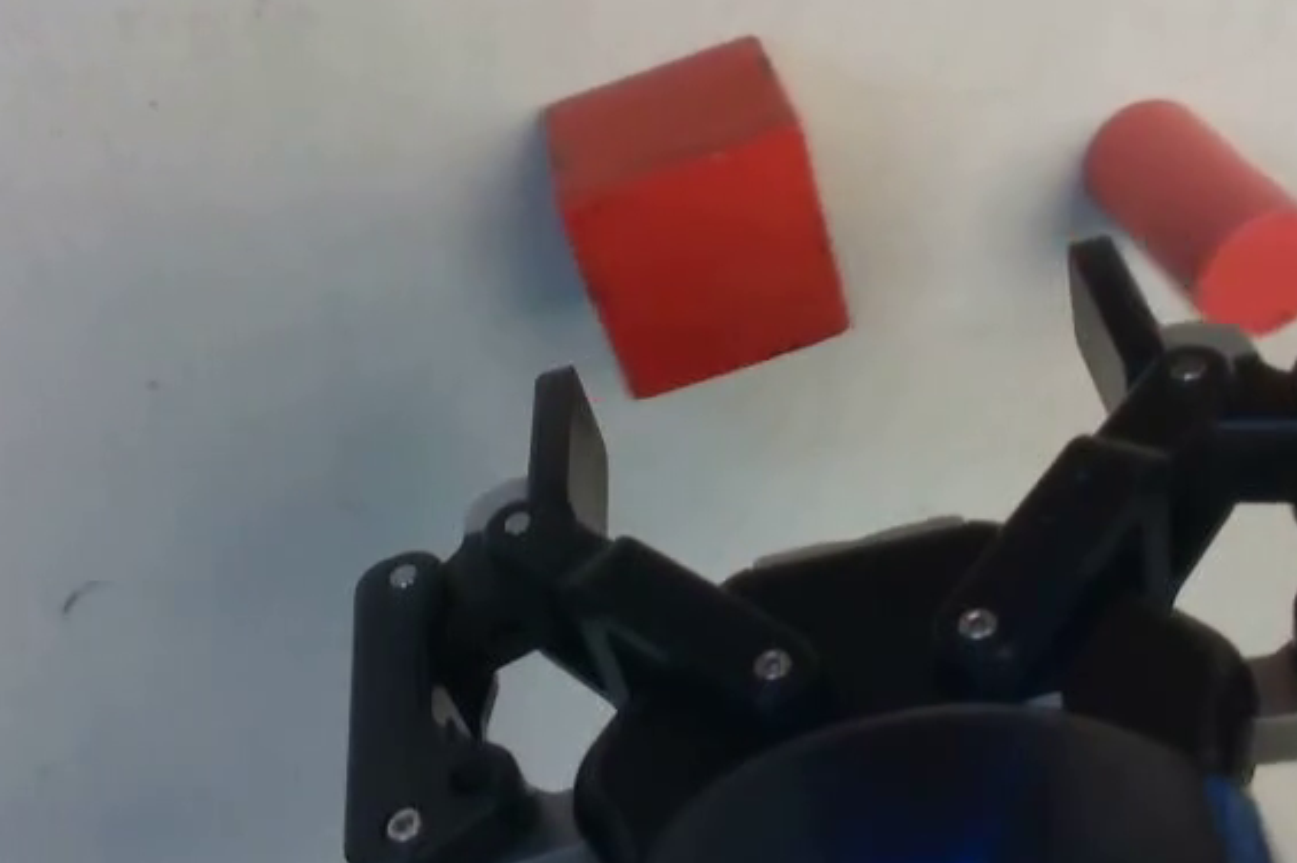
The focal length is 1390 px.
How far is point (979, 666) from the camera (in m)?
0.133
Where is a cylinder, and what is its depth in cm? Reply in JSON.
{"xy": [1201, 214], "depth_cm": 28.0}
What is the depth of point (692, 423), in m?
0.356
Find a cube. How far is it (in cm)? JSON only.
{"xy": [699, 214], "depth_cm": 26.7}
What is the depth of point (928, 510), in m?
0.381
